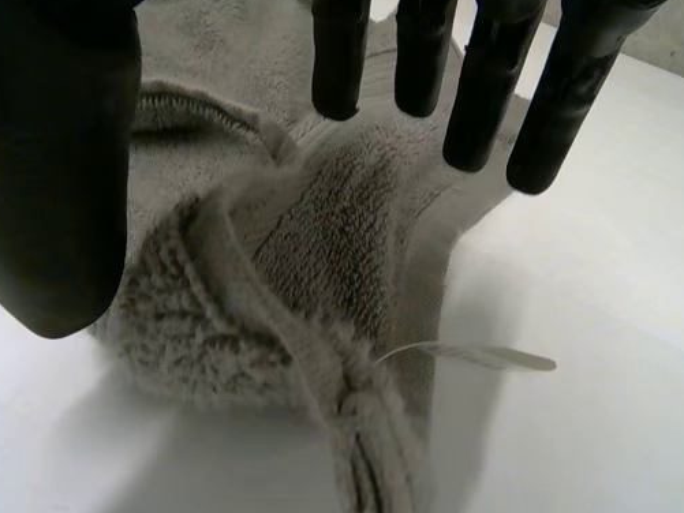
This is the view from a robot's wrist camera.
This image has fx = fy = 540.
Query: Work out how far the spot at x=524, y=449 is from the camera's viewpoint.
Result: 27.6 cm.
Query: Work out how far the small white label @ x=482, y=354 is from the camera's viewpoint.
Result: 30.7 cm.
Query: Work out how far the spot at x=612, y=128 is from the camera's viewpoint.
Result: 49.2 cm.
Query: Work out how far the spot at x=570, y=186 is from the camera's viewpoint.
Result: 42.5 cm.
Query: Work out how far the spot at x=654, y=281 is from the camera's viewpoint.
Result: 37.6 cm.
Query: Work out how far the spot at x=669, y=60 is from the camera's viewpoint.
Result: 62.6 cm.
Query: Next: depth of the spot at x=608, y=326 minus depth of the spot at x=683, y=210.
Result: -9.4 cm.
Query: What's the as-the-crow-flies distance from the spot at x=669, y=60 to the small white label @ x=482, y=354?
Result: 51.7 cm.
